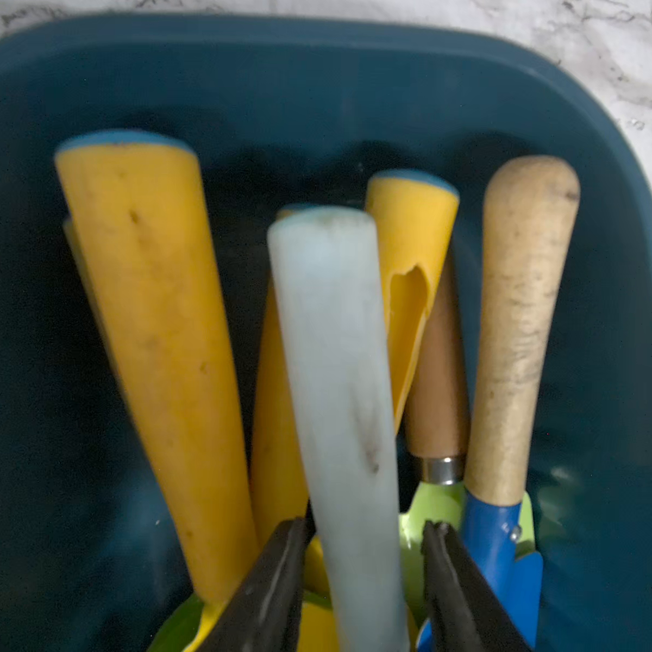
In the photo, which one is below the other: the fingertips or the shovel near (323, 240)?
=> the fingertips
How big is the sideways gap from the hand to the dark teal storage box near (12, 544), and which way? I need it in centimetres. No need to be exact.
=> left: 8 centimetres
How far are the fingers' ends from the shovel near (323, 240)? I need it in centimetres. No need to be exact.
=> 7 centimetres
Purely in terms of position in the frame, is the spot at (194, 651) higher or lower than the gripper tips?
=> lower
